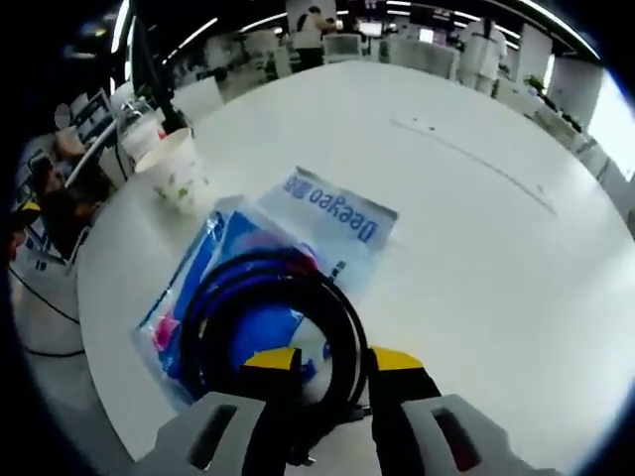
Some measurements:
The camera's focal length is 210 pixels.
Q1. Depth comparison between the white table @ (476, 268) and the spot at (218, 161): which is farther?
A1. the spot at (218, 161)

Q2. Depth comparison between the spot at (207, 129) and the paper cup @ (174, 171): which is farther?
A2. the spot at (207, 129)

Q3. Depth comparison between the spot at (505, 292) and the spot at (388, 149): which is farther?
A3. the spot at (388, 149)

